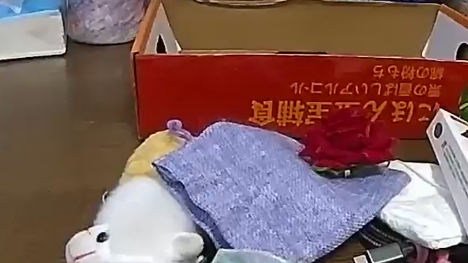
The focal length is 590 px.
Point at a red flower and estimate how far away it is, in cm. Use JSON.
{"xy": [346, 142], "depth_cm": 34.1}
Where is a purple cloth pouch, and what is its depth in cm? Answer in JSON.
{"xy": [262, 190], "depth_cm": 29.7}
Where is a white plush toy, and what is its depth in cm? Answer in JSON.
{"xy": [140, 253], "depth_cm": 26.0}
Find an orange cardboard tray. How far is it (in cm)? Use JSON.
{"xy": [334, 87], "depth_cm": 43.5}
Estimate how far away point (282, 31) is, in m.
0.634
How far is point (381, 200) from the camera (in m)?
0.322
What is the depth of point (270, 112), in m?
0.443
